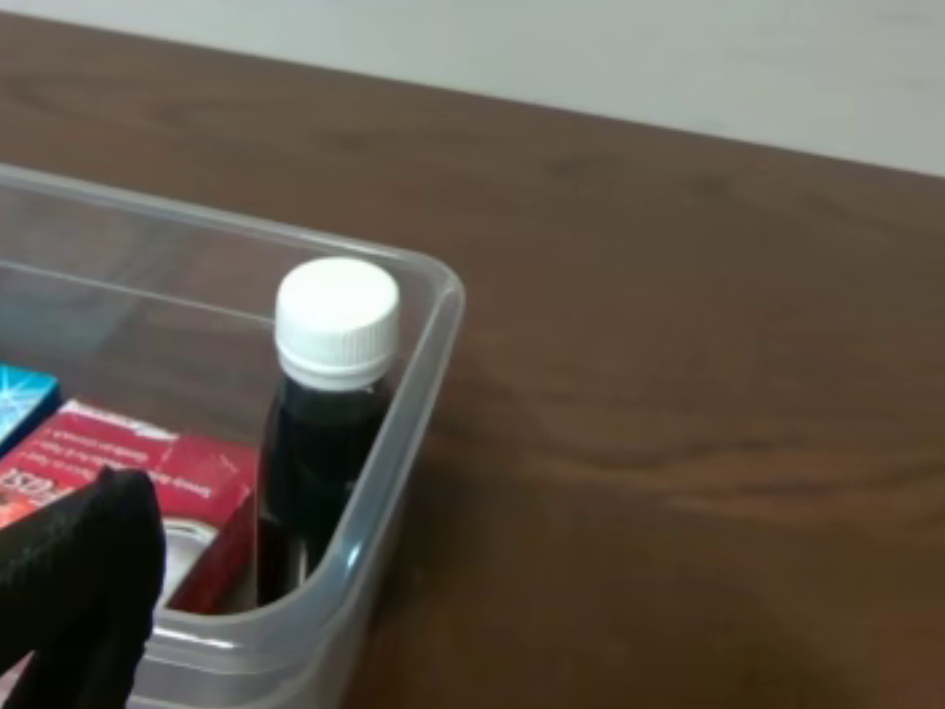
Please check if the white cap's width goes beyond 1 cm.
Answer:
Yes
Given the red carton and the white cap, return the one farther from the camera. Answer in a sentence.
Answer:
Depth comparison of the red carton and the white cap: the farther is the red carton.
